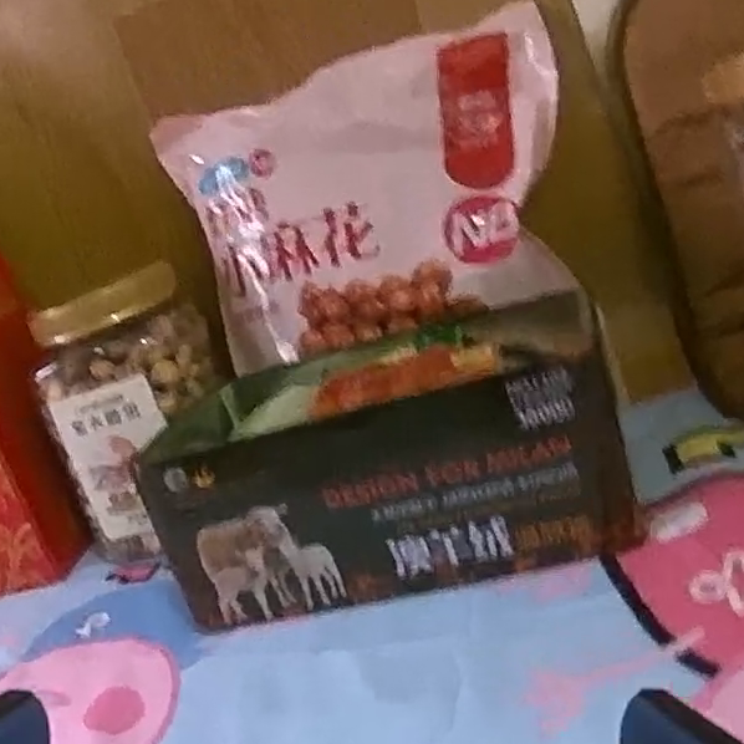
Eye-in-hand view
<question>State which way the nut jar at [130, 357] must move sideways for it to be horizontally centred in the photo.</question>
<answer>Right</answer>
<question>The black box at [281, 509] is the target. Which way does the nut jar have to move in the image to reach it, right or left?</question>
<answer>Right</answer>
<question>which way does the nut jar need to move to get to the snack bag at [357, 207]? left or right?</question>
<answer>Right</answer>
